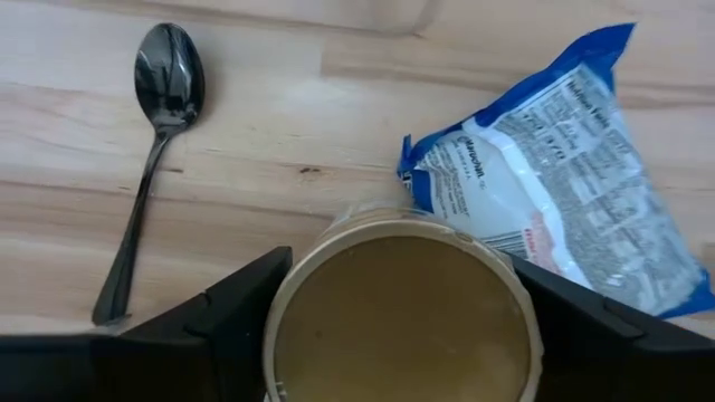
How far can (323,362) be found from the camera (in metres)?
0.076

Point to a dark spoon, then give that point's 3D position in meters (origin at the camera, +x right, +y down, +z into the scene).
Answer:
(165, 84), at (-0.095, -0.059, 0.180)

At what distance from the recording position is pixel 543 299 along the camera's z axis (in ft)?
0.252

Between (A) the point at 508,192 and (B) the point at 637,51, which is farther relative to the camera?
(B) the point at 637,51

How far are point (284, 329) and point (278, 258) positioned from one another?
0.024m

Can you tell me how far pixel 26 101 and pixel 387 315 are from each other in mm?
242

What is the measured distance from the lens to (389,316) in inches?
2.96

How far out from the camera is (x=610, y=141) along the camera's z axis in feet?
0.498

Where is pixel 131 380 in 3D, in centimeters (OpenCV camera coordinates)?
(-2.5, 2.0, 4.1)

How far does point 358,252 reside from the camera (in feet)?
0.241

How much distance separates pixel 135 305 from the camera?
0.208 m

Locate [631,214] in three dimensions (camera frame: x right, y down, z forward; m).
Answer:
(0.112, 0.005, 0.147)

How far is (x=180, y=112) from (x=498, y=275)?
0.175 m

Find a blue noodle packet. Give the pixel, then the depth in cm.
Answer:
[570,168], 15.6 cm

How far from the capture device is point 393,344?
0.248 feet

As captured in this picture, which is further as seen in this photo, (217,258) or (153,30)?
(217,258)

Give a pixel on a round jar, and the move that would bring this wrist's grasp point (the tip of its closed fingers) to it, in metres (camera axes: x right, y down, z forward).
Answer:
[402,318], offset (-0.001, 0.005, -0.034)

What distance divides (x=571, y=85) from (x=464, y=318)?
138 millimetres

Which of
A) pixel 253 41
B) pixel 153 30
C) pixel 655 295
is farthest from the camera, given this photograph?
pixel 253 41

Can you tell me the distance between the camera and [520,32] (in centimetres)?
19.3
